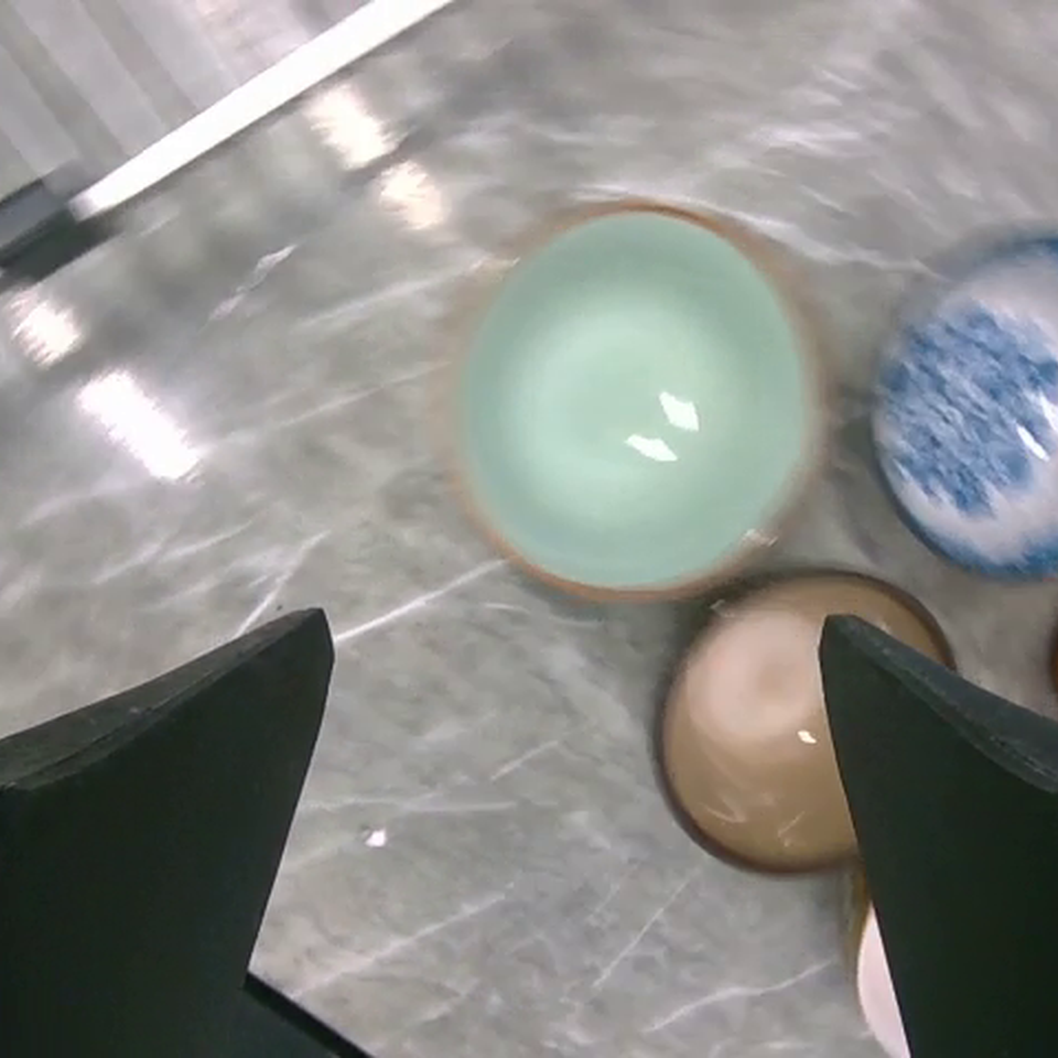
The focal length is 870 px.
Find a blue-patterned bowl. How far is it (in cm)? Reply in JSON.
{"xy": [1028, 380], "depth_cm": 33.7}
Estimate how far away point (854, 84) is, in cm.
32.1
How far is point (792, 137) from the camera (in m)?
0.32
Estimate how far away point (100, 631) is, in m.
0.31
